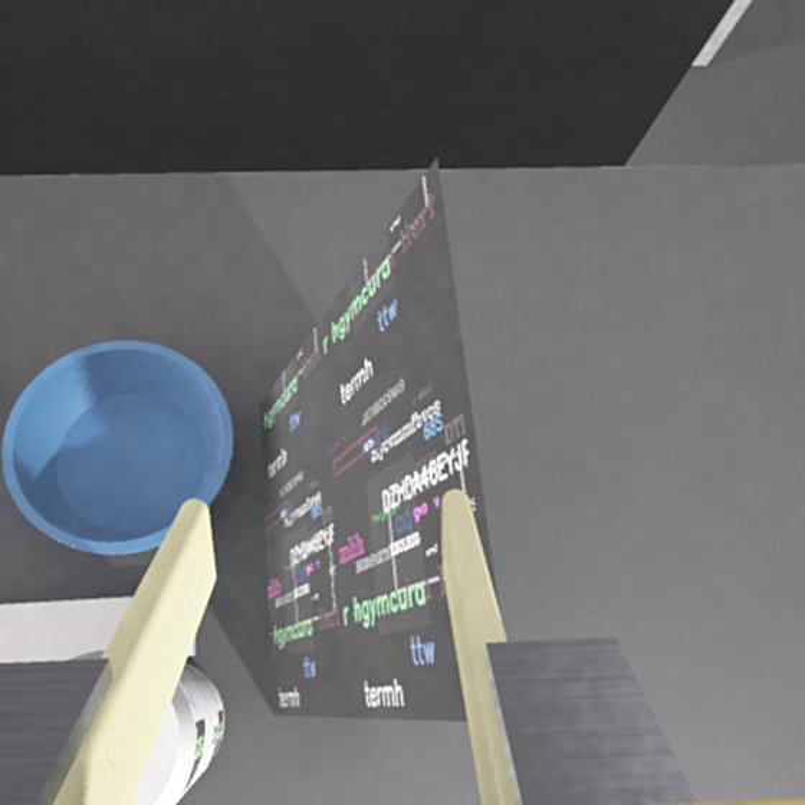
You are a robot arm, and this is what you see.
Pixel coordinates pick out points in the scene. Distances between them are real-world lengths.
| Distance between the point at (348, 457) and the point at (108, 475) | 15.6 cm |
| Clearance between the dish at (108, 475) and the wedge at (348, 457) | 1.9 cm |
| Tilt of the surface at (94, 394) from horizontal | 58° |
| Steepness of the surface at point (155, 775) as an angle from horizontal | 0° |
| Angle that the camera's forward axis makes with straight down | 21° |
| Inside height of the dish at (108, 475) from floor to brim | 3.2 cm |
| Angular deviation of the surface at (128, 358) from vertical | 8° |
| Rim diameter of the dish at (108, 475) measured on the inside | 9.0 cm |
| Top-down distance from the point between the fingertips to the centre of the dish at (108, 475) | 11.3 cm |
